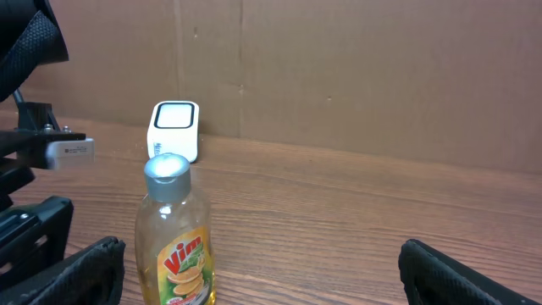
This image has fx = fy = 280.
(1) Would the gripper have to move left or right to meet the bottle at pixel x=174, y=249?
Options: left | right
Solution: left
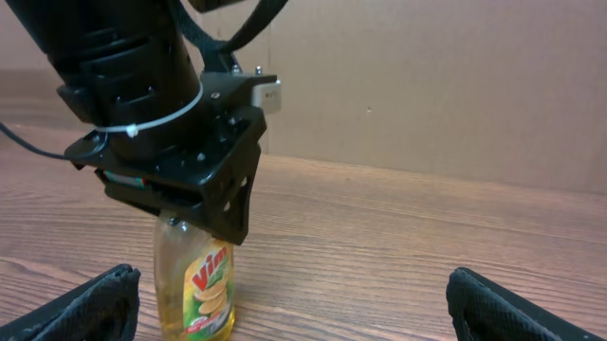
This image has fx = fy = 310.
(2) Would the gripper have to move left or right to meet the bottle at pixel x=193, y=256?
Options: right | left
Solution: left
